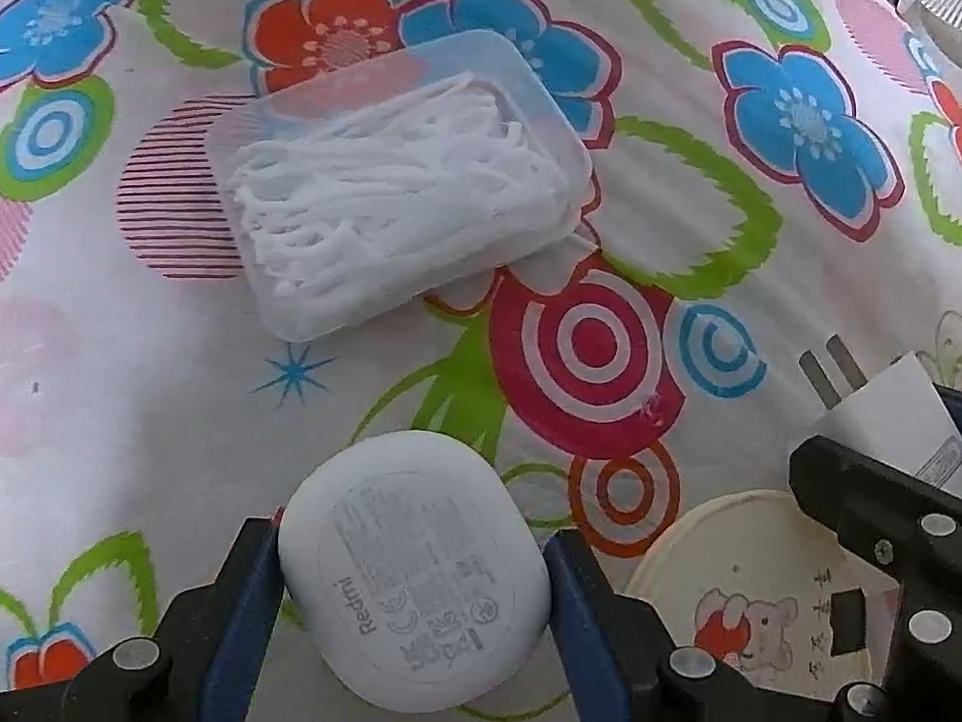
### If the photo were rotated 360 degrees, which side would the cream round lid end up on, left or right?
Right.

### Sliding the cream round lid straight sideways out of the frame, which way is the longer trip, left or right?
Left.

